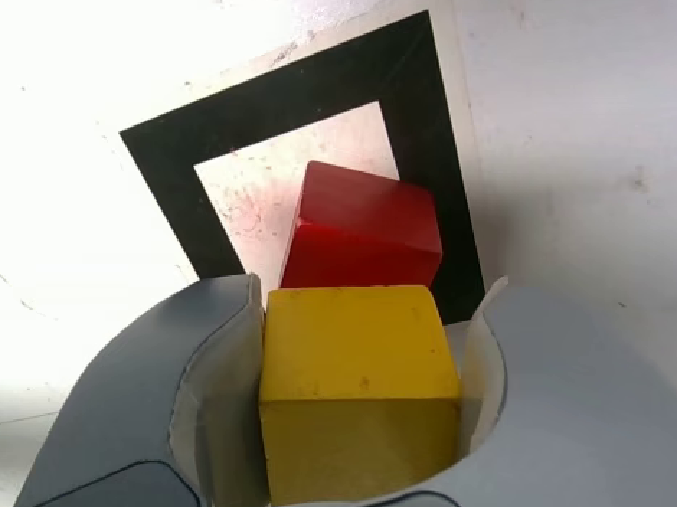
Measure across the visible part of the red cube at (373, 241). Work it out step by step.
Physical size ~ 4.0 cm
Edge pixels: (295, 223), (441, 257)
Size in pixels = sqrt((441 - 295)**2 + (257 - 223)**2) = 150 px
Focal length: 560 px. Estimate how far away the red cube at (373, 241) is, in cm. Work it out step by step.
Distance = focal length * physical size / size in pixels = 560 * 4.0 / 150 = 14.9 cm
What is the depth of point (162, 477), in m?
0.073
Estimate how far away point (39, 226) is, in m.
0.206
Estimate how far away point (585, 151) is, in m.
0.164
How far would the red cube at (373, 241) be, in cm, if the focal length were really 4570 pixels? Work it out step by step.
Distance = focal length * physical size / size in pixels = 4570 * 4.0 / 150 = 121.9 cm
